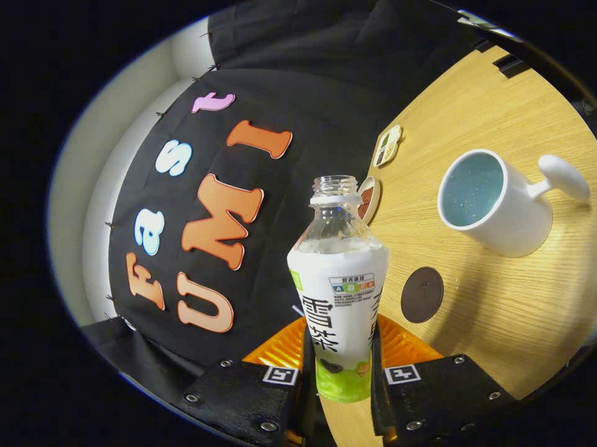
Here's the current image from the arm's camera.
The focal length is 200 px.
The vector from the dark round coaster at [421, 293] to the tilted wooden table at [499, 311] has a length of 14.5 centimetres.
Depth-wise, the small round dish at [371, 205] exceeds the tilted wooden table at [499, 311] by 46.8 centimetres.
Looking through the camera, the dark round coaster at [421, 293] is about 25.0 centimetres away.
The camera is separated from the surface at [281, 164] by 79.3 centimetres.
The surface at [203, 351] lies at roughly 68.4 centimetres from the camera.
